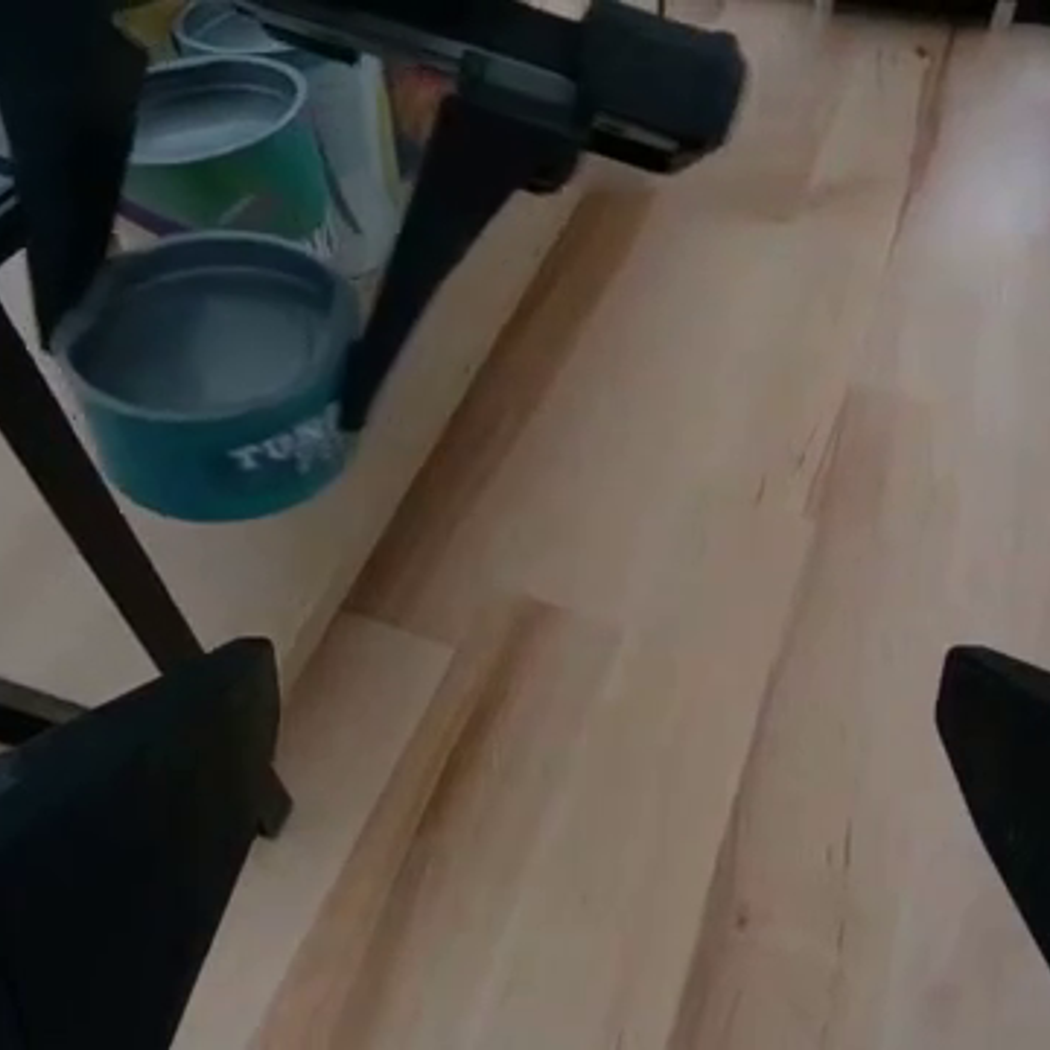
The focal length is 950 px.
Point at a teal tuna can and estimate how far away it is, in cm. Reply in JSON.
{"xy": [211, 374], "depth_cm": 20.0}
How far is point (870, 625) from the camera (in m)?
0.290
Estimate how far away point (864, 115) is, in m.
0.497
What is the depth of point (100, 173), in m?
0.200
